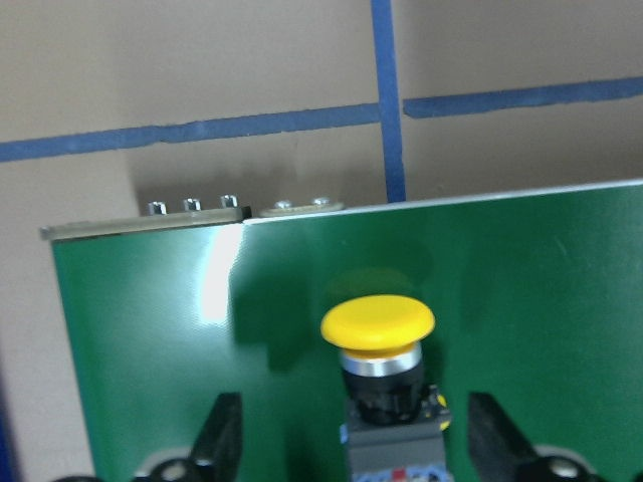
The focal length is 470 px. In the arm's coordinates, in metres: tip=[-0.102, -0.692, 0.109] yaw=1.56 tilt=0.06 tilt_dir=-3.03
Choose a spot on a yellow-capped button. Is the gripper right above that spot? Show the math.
Yellow-capped button: at (377, 323)
Where the gripper would land: (358, 398)
Gap right in the image ≈ 0.007 m
Gap up in the image ≈ 0.028 m
Image right, in the arm's axes = (cos(yaw), sin(yaw)) = (cos(1.56), sin(1.56)) = (0.011, 1.000)
Image up, in the arm's axes = (-sin(yaw), cos(yaw)) = (-1.000, 0.011)
Move = gap right * image right + gap up * image up = 0.007 * (0.011, 1.000) + 0.028 * (-1.000, 0.011) = (-0.028, 0.007) m
New position = tip + move = (-0.102, -0.692) + (-0.028, 0.007) = (-0.130, -0.685) m
Length of the move = sqrt((-0.028)^2 + 0.007^2) = 0.029 m
Lined up (within 0.02 m)? 0.029 >= 0.02, so no
